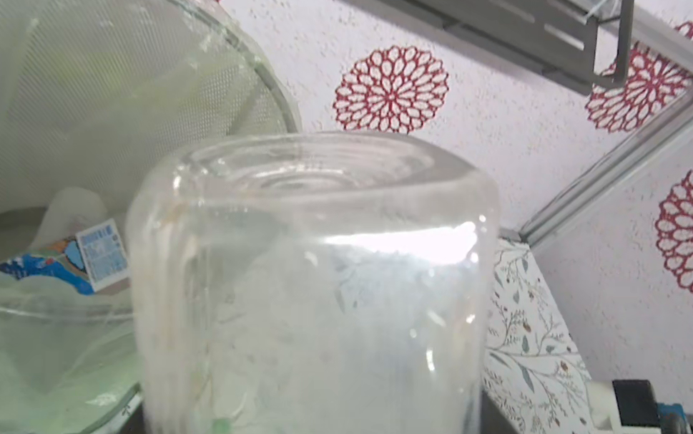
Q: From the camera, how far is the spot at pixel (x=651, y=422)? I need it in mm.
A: 372
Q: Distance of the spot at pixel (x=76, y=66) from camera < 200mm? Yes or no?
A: no
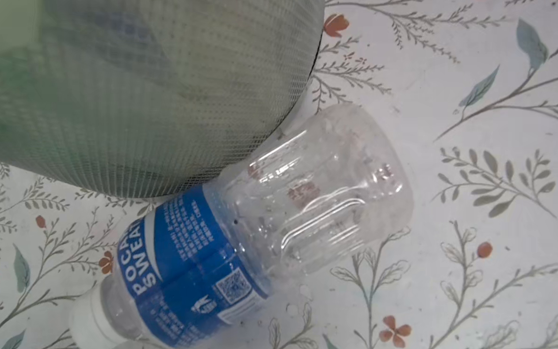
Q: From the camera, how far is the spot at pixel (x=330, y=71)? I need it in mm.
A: 205
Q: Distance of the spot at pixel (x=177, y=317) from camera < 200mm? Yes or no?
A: yes
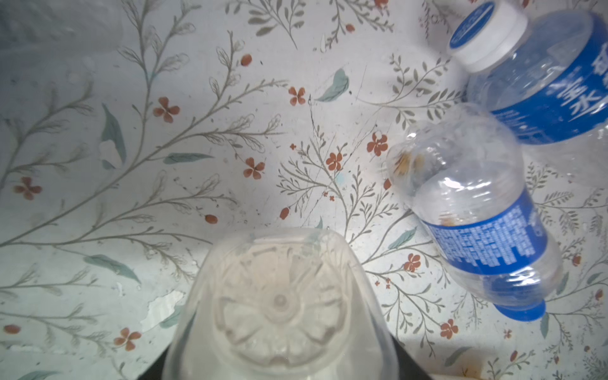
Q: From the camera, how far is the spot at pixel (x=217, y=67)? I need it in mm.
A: 131
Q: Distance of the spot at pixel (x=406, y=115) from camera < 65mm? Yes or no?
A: no
